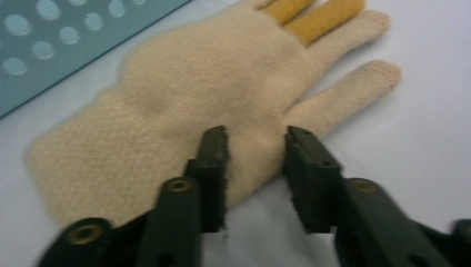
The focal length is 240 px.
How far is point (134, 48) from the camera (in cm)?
10.6
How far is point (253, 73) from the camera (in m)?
0.11
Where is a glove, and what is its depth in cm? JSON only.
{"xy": [183, 95], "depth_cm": 9.9}
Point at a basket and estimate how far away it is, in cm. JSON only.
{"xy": [67, 45], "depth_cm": 13.2}
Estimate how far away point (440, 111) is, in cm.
12.1
